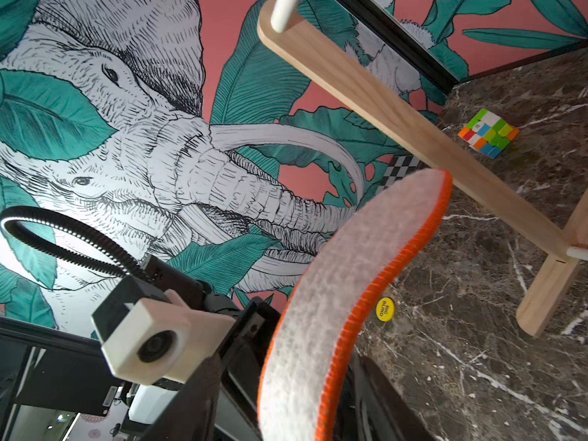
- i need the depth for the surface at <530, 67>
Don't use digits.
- twenty inches
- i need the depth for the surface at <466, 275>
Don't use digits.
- eighteen inches
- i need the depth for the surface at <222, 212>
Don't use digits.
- twenty-five inches
